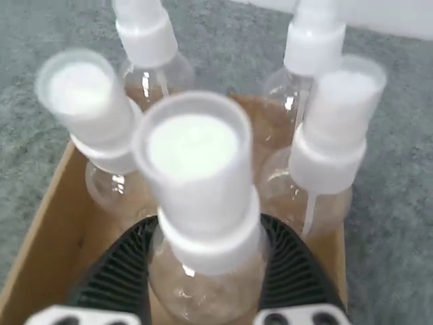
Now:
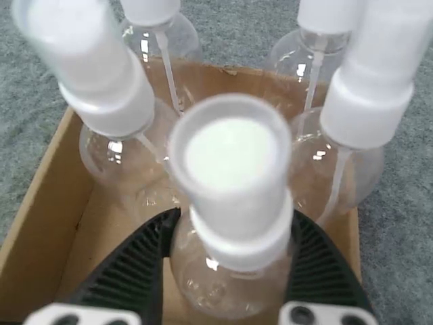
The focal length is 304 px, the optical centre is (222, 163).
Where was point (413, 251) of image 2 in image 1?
[399, 267]
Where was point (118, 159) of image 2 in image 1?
[121, 189]
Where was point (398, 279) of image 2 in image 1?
[385, 294]
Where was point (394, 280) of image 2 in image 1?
[381, 295]
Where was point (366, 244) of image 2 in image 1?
[354, 260]
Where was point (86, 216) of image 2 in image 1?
[89, 234]
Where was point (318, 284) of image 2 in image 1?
on the gripper
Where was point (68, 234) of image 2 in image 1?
[72, 252]
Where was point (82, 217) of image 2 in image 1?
[85, 235]
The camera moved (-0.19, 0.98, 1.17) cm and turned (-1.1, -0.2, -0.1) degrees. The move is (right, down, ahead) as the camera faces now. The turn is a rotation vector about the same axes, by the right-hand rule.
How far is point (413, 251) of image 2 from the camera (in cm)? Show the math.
Match in image 1: (399, 267)
Lens distortion: small
Without the rotation = (399, 267) rotated by (1.1, 0.2, 0.1) degrees = (399, 261)
Shift in x = 399 - 413 = -14 px
Pixels from centre = 399 - 222 = 177 px
Depth = (focal length * move right - pixels from centre * move ahead) / shift = (304 * (-0.19) - 177 * 1.17) / (-14) = (-57.76 - 207.09) / (-14) = -264.85 / (-14) = 18.9 cm
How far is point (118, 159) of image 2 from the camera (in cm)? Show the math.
Match in image 1: (121, 189)
Lens distortion: small
Without the rotation = (121, 189) rotated by (1.1, 0.2, 0.1) degrees = (122, 183)
Shift in y = 183 - 159 = 24 px
Pixels from centre = 183 - 163 = 20 px
Depth = (focal length * move down - pixels from centre * move ahead) / shift = (304 * 0.98 - 20 * 1.17) / 24 = (297.92 - 23.4) / 24 = 274.52 / 24 = 11.4 cm
